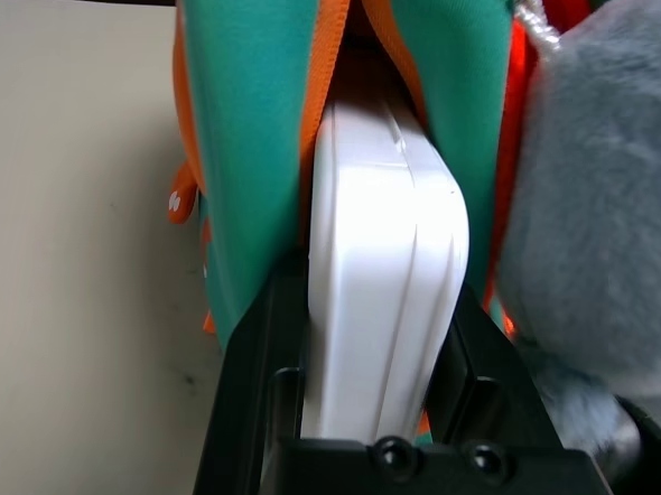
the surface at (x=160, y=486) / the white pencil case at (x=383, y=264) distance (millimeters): 197
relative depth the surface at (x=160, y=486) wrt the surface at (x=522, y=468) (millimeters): 151
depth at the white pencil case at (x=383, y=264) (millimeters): 81
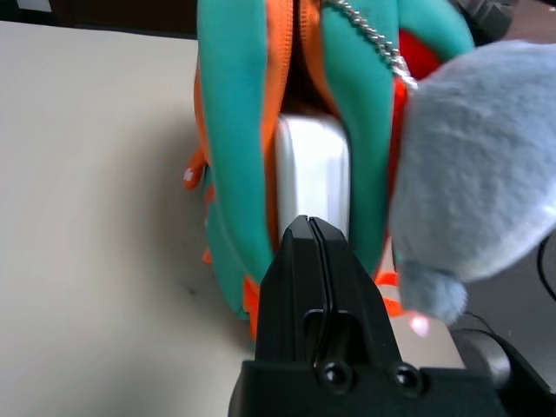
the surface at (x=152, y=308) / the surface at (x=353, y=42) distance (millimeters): 235
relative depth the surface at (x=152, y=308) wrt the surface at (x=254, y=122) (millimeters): 126
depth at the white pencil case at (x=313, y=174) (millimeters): 152
